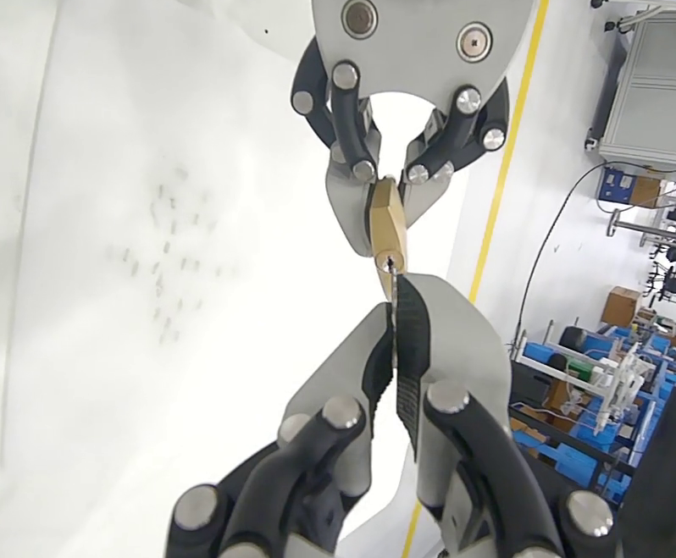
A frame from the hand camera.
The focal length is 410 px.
extra camera distance the surface at (27, 285) compared to the brass lock @ (386, 230) ... 0.077 metres
the surface at (299, 337) camera range ... 0.389 metres
true distance the brass lock @ (386, 230) to the surface at (530, 98) ... 2.428 metres
